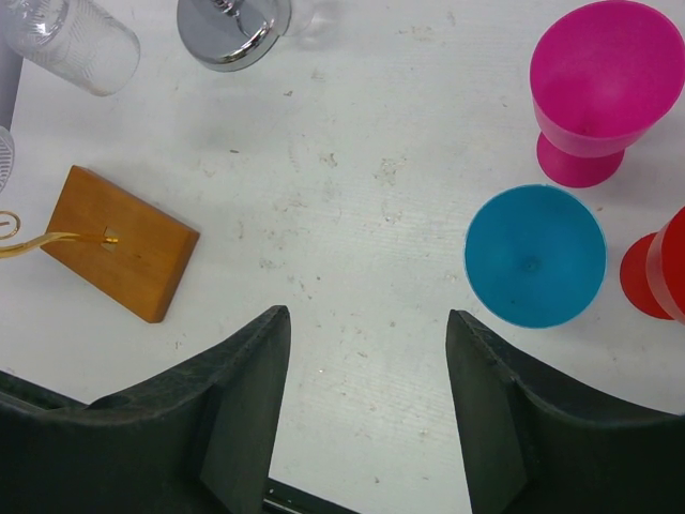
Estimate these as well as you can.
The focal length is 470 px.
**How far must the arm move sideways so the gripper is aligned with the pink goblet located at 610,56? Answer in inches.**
right 5.6

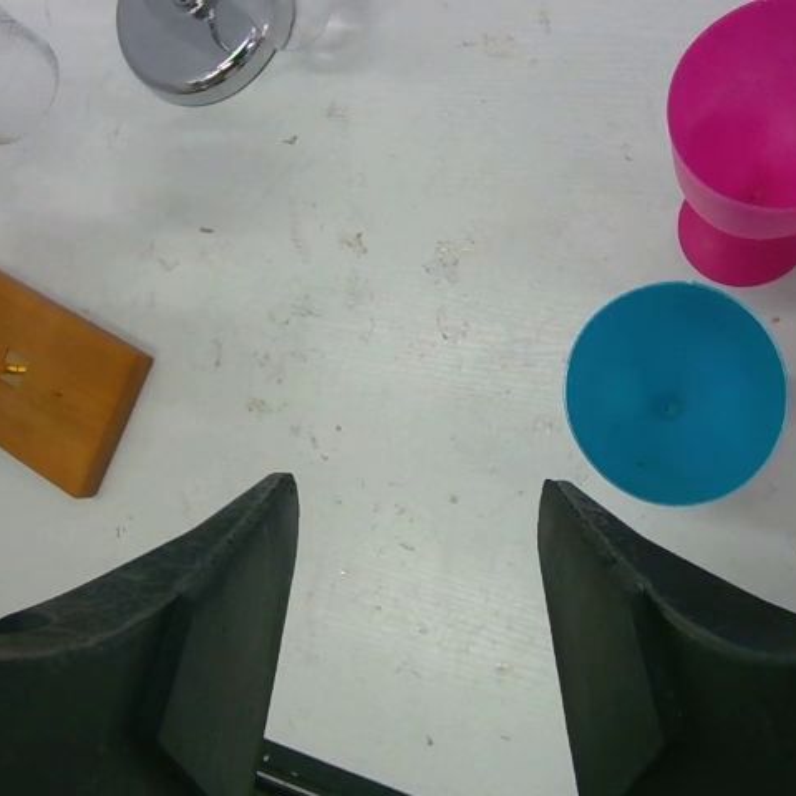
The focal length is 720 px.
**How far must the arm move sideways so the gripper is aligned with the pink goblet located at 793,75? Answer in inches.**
right 5.5

